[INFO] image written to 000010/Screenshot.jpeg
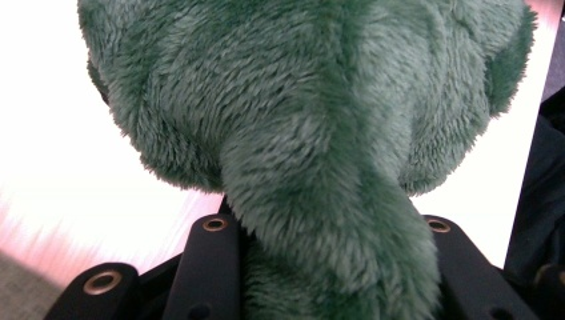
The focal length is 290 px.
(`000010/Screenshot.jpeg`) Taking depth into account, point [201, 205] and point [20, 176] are 6 inches apart.
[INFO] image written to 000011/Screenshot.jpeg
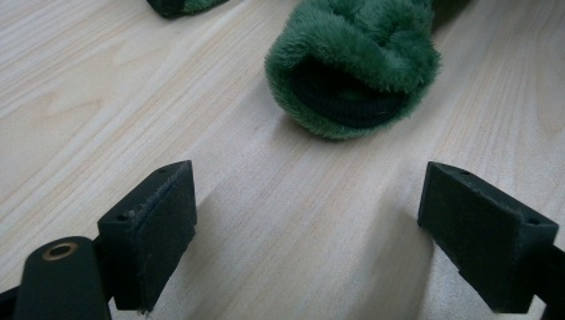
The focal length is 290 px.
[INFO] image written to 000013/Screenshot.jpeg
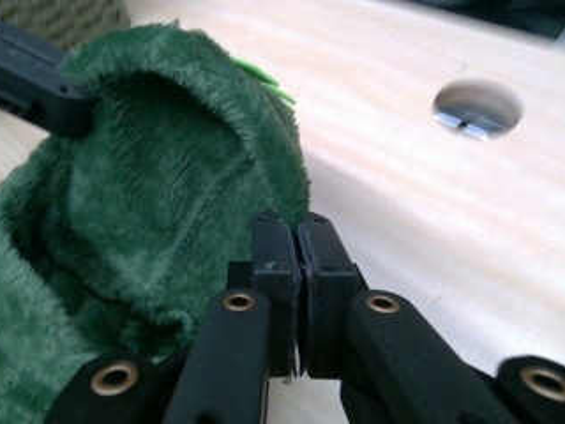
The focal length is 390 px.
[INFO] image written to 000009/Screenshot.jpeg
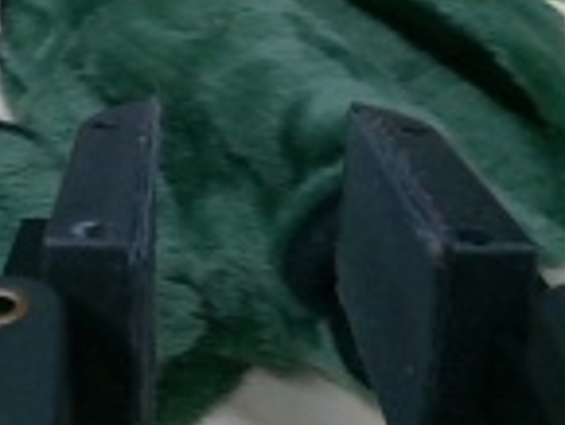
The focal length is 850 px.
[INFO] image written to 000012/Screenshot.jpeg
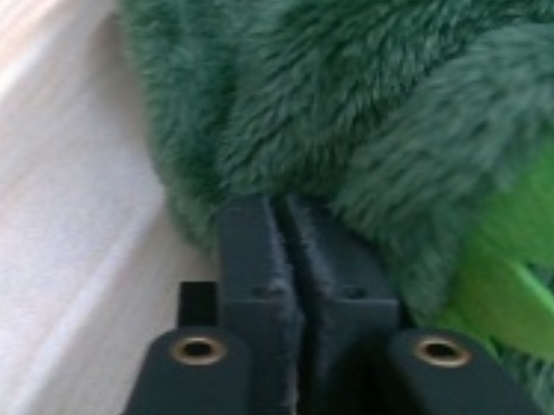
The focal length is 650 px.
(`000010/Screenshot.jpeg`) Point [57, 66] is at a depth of 10 inches.
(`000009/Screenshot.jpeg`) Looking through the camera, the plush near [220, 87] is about 7 inches away.
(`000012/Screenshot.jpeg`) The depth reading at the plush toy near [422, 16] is 4 inches.
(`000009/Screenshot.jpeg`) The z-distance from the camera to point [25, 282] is 3 inches.
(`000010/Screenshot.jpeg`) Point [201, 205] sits 10 inches from the camera.
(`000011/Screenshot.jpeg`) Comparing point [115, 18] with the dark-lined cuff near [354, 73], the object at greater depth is point [115, 18].
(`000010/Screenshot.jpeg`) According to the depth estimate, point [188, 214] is 9 inches from the camera.
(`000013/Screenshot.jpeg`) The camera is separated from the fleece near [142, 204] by 6 inches.
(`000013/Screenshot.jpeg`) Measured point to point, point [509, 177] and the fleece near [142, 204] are 8 inches apart.
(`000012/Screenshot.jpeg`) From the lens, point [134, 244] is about 6 inches away.
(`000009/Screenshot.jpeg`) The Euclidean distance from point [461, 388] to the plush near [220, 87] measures 5 inches.
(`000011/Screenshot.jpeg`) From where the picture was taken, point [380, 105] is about 4 inches away.
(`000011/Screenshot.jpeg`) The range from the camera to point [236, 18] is 6 inches.
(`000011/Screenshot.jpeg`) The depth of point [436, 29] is 6 inches.
